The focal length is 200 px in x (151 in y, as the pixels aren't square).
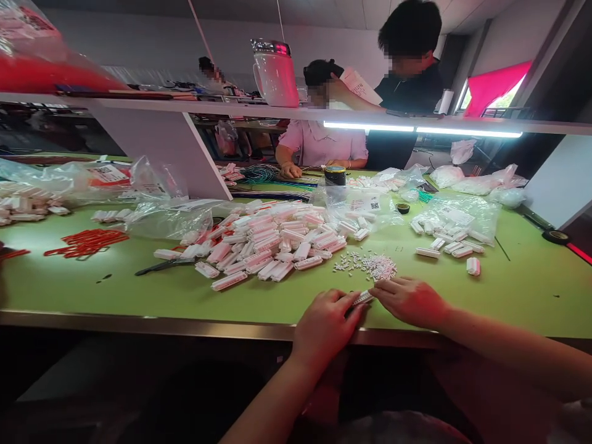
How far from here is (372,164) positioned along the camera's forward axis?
1.092 m

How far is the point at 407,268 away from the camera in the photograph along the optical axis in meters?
0.393

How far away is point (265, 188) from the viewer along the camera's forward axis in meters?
0.847

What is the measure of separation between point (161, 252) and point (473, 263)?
693mm

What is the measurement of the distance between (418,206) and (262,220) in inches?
19.49

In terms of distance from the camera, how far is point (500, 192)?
1.746 ft

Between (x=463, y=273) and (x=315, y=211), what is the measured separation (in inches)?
15.94

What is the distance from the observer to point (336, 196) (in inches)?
22.73

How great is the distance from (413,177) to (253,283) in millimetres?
629

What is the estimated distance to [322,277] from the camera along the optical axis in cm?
42.5

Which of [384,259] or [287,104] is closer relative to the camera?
[384,259]

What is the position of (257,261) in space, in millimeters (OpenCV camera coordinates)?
(-72, 108, 469)

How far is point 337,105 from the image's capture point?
2.837 feet

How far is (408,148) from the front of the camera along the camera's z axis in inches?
40.52

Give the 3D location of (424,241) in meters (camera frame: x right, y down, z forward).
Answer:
(0.331, 0.072, 0.458)

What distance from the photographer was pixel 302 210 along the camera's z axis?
1.785 ft

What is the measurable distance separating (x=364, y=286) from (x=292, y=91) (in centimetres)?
62.3

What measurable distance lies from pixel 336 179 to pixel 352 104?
22.32 inches

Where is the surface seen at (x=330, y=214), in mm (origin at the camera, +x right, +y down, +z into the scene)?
(94, -26, 563)
